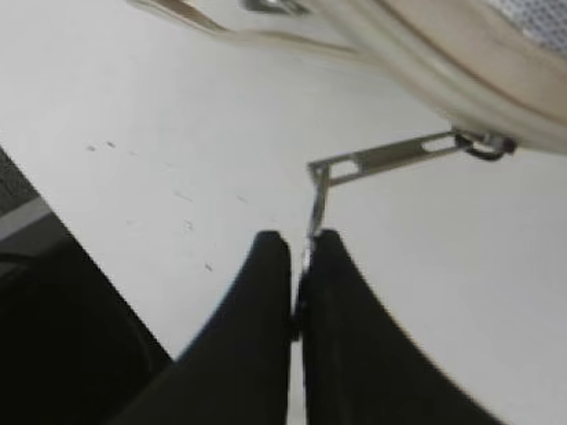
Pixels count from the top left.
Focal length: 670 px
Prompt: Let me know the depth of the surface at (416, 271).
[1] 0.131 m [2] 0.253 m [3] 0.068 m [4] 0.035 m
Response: [2] 0.253 m

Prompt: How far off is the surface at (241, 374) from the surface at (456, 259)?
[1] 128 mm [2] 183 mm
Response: [2] 183 mm

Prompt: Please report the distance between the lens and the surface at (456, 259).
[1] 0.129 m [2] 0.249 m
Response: [2] 0.249 m

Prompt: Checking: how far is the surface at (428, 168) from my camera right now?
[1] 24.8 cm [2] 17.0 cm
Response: [1] 24.8 cm

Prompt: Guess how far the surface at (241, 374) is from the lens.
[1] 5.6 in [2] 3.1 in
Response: [2] 3.1 in

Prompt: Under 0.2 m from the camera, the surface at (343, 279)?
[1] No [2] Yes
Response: [2] Yes

